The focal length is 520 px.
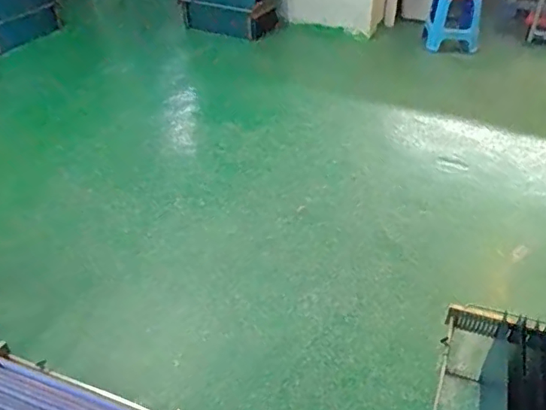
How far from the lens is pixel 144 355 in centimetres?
179.4

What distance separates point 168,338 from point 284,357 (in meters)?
0.42

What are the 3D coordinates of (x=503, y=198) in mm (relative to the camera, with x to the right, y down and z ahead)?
(1178, -29, 2575)

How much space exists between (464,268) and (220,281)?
1013 mm

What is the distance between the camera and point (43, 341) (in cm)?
180.5

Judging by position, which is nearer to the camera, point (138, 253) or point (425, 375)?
point (425, 375)

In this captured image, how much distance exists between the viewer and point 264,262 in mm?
2188

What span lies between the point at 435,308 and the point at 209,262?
94.3 cm

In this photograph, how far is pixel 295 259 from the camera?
221.6 centimetres

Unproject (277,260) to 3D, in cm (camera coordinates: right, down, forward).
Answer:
(2.3, 24.3, 220.8)

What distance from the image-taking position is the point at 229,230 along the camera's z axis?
2370 mm

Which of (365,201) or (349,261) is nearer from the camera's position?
(349,261)

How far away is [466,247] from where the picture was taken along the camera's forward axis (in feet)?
7.30

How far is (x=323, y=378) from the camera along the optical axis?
1702 millimetres

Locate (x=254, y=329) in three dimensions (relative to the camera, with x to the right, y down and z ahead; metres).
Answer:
(-0.063, 0.460, 1.898)

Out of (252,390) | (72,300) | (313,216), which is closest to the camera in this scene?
(252,390)

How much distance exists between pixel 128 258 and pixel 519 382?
5.134 ft

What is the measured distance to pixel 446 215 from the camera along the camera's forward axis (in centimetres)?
239.5

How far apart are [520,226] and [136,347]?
178.5 centimetres

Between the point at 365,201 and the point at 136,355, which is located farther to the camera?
the point at 365,201

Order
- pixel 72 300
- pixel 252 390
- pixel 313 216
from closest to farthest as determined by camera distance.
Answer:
1. pixel 252 390
2. pixel 72 300
3. pixel 313 216

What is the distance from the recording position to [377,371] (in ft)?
5.64

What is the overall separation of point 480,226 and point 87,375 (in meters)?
1.74
